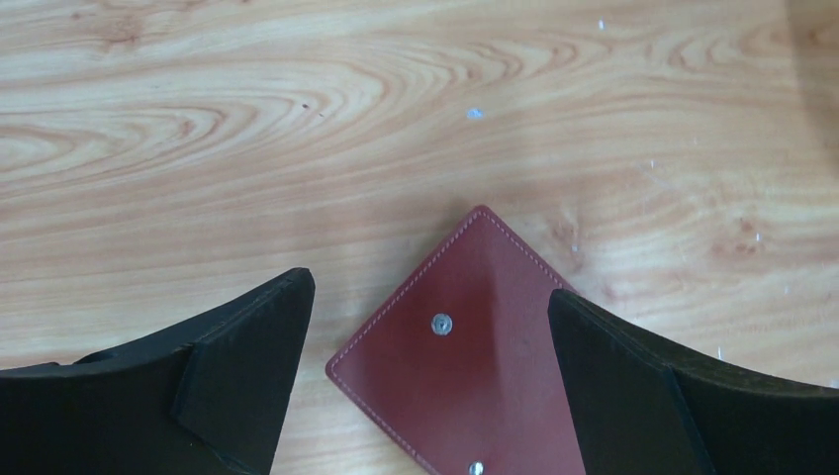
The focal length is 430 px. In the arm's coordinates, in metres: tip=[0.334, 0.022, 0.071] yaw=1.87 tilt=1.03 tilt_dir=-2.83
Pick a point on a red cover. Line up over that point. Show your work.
Red cover: pixel (458, 390)
Going straight down, the gripper lands at: (427, 298)
Offset right in the image ≈ 0.014 m
Offset up in the image ≈ -0.040 m
Image right, in the arm's axes = (cos(yaw), sin(yaw)) = (cos(1.87), sin(1.87)) = (-0.295, 0.956)
Image up, in the arm's axes = (-sin(yaw), cos(yaw)) = (-0.956, -0.295)
Move = offset right × image right + offset up × image up = 0.014 × (-0.295, 0.956) + (-0.040) × (-0.956, -0.295) = (0.034, 0.025) m
New position = tip + move = (0.334, 0.022) + (0.034, 0.025) = (0.368, 0.047) m
Length of the move = √(0.034² + 0.025²) = 0.042 m
Already lined up (within 0.02 m)? 0.042 ≥ 0.02, so no
